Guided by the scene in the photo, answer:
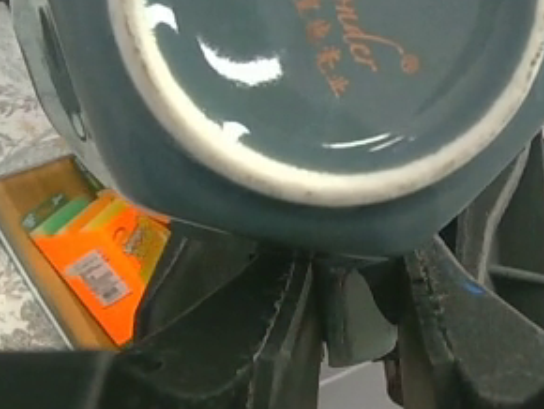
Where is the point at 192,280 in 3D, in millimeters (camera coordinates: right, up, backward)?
(-19, -18, -184)

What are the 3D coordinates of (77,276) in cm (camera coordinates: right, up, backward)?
(-17.4, -6.4, -70.6)

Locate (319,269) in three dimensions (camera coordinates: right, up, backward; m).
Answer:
(0.007, -0.010, -0.112)

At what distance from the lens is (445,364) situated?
0.07 meters

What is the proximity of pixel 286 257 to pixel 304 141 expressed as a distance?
24 millimetres

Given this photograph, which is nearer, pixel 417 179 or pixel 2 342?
pixel 417 179

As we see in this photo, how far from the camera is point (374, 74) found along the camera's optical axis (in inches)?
3.69

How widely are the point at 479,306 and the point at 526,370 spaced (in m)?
0.02

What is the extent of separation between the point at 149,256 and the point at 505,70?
645 millimetres

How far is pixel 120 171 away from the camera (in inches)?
3.78

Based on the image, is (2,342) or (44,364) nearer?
(44,364)

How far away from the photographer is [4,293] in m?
0.68

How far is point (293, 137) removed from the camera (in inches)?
3.61

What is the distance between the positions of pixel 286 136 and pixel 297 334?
0.02 m

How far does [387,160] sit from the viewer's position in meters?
0.09

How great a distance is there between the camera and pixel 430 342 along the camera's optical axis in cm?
8.0

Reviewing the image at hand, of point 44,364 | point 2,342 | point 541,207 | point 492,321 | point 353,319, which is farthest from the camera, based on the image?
point 2,342

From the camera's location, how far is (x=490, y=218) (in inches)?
8.51

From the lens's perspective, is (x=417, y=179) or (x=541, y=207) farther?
(x=541, y=207)

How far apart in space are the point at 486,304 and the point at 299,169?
0.095 ft

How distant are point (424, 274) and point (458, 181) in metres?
0.02

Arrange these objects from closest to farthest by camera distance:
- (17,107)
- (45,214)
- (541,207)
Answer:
(541,207), (45,214), (17,107)

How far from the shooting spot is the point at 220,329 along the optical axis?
86 mm
